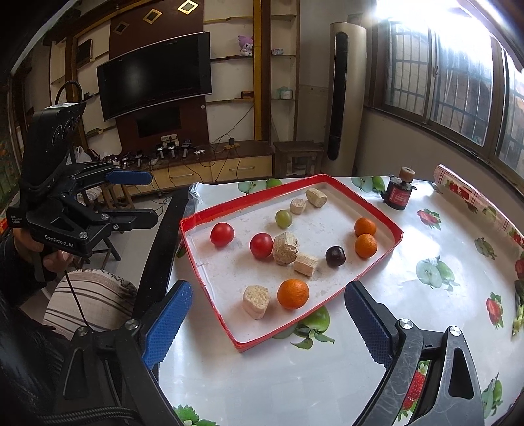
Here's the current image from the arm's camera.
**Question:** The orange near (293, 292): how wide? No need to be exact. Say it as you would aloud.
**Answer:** Three centimetres.

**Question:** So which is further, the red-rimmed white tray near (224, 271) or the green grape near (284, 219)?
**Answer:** The green grape.

